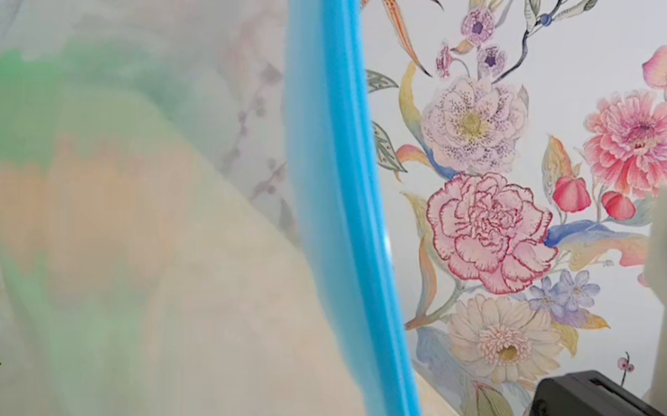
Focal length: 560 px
**Distance of pixel x=8, y=349 from the lens (mm)?**
about 347 mm

**Estimate how far from the lens pixel x=535, y=10 is. (in mm)**
about 624 mm

**Could you estimate how far pixel x=506, y=72 is from the camera (mm)?**
about 641 mm

**Answer this for the image: pixel x=648, y=132 closer to the camera than pixel x=376, y=57? True or false?**
true

**What is the direct line distance between pixel x=8, y=349 and pixel x=535, y=10 (mm)?**
about 563 mm

**Taking depth into account, what's the distance between pixel x=376, y=57 and pixel x=482, y=245 (mm)?**
about 247 mm

**Checking: how far is pixel x=470, y=311 from my camera right now (mm)?**
about 674 mm

**what is distance of pixel x=482, y=245 to the camera
(in mm)**
about 663 mm

